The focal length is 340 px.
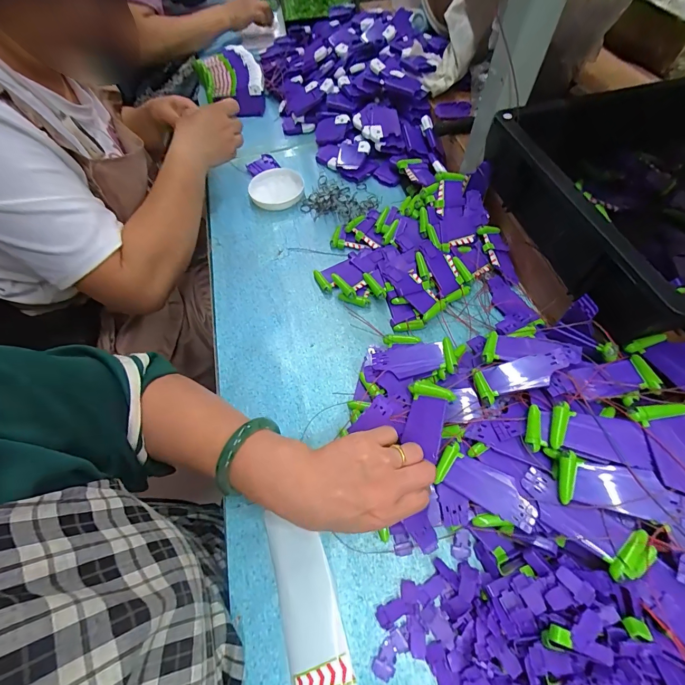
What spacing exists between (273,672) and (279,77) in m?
0.951

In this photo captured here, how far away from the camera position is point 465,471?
1.078 ft

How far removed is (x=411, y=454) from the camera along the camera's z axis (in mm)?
307

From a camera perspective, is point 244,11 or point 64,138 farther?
point 244,11

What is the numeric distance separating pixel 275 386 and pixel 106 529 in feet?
0.710

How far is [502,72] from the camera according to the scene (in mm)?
394

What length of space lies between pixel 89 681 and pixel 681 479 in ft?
1.311

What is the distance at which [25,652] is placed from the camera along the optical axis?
15.0 cm

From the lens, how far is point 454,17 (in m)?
0.565

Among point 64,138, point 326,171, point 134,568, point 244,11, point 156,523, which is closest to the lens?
point 134,568

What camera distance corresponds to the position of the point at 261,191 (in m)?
0.592

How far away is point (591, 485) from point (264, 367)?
1.136 ft

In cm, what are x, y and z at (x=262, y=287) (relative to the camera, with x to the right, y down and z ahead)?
(-11.4, -7.9, 49.2)

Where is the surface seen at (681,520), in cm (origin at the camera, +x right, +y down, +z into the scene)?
(25.8, 13.5, 26.1)

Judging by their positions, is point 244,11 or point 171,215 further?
point 244,11

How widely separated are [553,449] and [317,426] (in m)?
0.233

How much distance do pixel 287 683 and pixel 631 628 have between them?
0.269m

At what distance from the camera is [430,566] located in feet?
1.044

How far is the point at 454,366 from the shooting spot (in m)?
0.361

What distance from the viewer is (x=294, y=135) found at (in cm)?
68.6

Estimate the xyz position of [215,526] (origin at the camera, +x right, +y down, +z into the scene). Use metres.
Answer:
(-0.153, 0.222, 0.414)

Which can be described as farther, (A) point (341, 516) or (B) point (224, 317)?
(B) point (224, 317)

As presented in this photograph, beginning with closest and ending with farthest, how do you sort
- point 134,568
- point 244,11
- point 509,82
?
point 134,568 < point 509,82 < point 244,11
